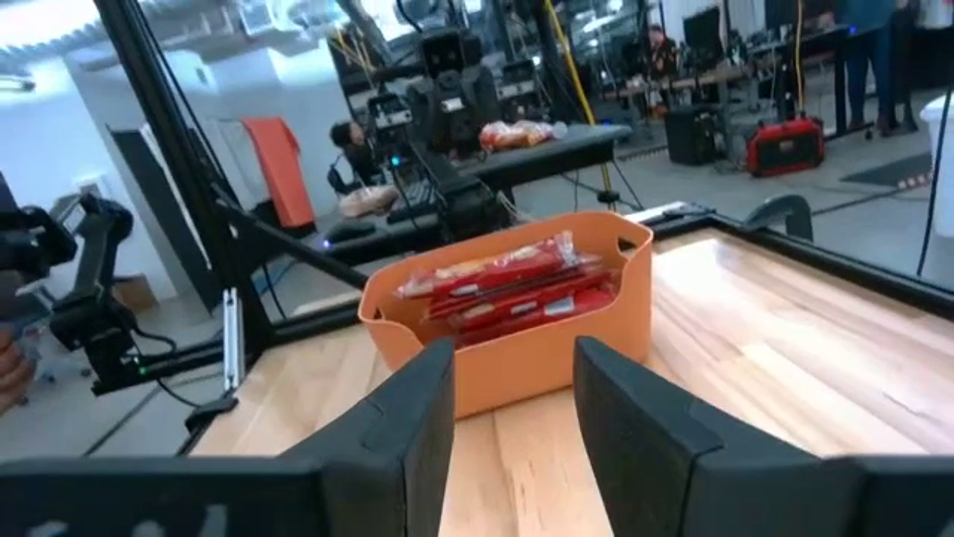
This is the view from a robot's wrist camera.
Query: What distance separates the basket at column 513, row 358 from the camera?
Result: about 41.8 centimeters
